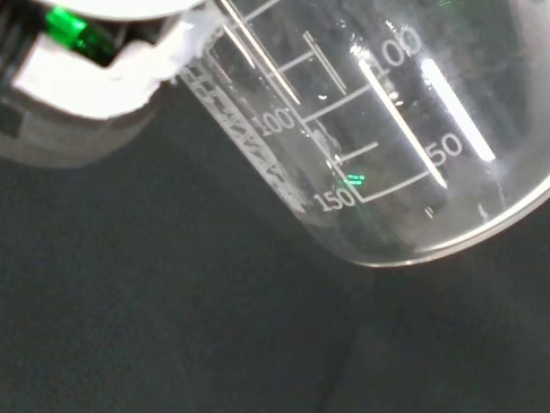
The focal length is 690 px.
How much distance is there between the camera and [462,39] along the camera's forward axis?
0.151m

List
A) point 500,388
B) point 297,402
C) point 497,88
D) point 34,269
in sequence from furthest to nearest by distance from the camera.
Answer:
point 500,388, point 297,402, point 34,269, point 497,88

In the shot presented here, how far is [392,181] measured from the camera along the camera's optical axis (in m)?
0.165

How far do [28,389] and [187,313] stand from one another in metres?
0.064

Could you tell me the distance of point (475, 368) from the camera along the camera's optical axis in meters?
0.387

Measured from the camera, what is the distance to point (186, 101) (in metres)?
0.271

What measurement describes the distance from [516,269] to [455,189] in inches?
10.62

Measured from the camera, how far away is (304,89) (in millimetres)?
160

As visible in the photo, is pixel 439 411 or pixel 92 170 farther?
pixel 439 411

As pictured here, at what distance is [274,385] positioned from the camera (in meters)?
0.301

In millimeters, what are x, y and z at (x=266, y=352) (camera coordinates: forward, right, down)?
(298, -4, 63)

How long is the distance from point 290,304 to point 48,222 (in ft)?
0.372

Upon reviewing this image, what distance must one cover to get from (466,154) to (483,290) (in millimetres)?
249

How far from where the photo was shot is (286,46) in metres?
0.157

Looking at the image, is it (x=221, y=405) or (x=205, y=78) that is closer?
(x=205, y=78)

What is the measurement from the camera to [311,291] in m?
0.313

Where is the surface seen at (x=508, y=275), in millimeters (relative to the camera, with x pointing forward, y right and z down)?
(403, 137, 40)
